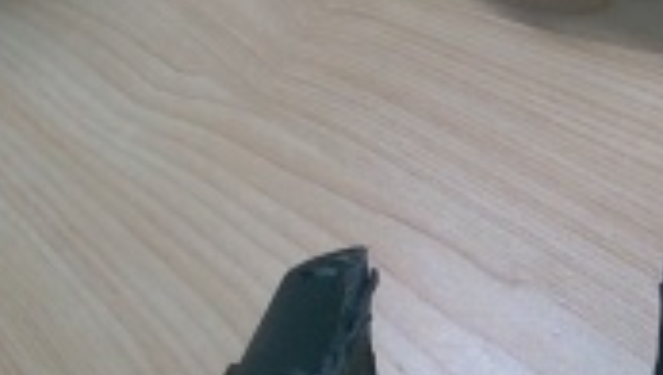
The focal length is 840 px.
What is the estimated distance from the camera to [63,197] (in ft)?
0.947

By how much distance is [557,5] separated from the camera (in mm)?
261

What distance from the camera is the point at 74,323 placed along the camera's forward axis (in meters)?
0.245

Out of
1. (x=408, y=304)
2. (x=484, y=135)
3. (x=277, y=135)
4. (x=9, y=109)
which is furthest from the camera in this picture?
(x=9, y=109)

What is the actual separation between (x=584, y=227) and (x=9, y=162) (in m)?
0.209

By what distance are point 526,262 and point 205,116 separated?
0.435 ft

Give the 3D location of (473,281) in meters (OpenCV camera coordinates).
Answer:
(0.035, 0.023, 0.202)

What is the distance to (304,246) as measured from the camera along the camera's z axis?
232mm

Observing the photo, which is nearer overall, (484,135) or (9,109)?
(484,135)

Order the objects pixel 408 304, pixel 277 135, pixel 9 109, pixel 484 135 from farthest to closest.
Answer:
pixel 9 109, pixel 277 135, pixel 484 135, pixel 408 304

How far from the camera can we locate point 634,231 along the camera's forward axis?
0.193 metres

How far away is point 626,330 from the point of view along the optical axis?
0.579 feet

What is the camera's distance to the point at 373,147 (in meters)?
0.248

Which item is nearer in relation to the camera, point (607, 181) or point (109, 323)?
point (607, 181)

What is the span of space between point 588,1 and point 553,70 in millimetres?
32

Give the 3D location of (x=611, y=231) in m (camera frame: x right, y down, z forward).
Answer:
(0.068, 0.011, 0.196)

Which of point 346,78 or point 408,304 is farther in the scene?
point 346,78

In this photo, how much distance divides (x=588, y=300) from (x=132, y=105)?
0.187 meters

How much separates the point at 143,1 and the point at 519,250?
21.5cm

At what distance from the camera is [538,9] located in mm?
262

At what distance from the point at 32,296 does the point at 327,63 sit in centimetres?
11.7

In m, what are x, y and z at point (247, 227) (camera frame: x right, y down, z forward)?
(-0.023, 0.012, 0.245)

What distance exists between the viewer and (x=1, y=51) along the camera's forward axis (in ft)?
1.221
